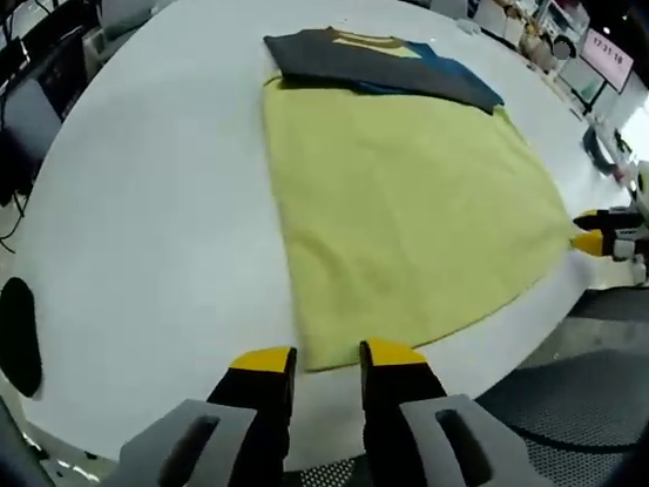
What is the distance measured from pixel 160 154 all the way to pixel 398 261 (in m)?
0.201

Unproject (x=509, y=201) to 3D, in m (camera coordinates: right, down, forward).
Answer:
(0.187, -0.040, 0.196)

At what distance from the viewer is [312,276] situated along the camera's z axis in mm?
142

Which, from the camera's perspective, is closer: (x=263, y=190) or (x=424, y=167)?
(x=263, y=190)

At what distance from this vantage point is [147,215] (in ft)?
0.468

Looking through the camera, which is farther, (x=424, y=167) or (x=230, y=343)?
(x=424, y=167)

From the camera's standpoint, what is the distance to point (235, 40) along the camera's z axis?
10.20 inches

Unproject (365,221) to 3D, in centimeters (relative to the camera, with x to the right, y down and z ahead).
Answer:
(2.7, -1.4, 16.1)

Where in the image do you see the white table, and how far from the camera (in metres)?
(147,187), 0.151 metres

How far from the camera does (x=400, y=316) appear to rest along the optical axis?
5.53 inches

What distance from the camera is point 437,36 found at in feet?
1.384

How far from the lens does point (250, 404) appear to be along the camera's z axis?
0.065 m

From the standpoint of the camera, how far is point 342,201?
164mm

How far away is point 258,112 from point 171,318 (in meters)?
0.180

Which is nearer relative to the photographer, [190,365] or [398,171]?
[190,365]

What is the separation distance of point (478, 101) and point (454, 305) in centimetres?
30.1

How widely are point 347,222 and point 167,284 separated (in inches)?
4.76

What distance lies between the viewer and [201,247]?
0.142 m
